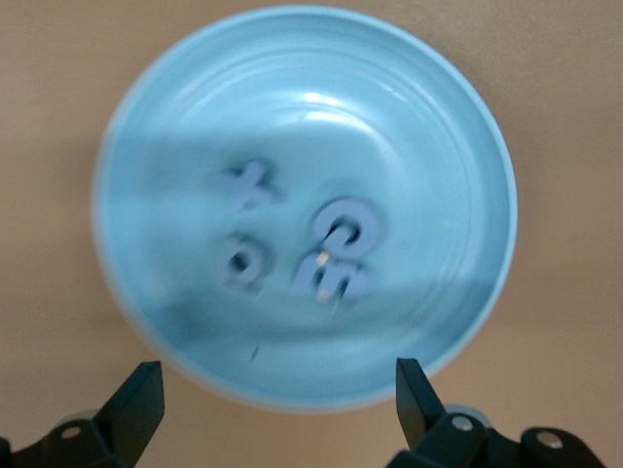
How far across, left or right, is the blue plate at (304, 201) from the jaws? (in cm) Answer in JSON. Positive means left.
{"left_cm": -1.1}
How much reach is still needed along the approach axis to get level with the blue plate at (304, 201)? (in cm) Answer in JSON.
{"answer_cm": 4.8}
